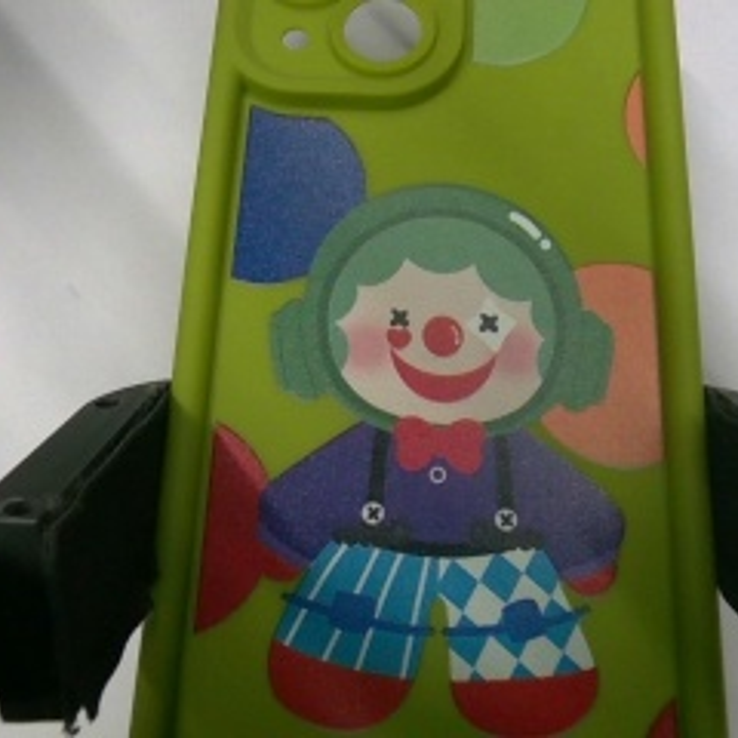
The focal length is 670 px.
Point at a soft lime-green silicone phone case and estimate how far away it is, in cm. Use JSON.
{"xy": [438, 524], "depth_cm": 8.0}
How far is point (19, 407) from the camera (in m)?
0.128
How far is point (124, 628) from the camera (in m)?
0.073
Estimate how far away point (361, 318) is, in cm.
8.6
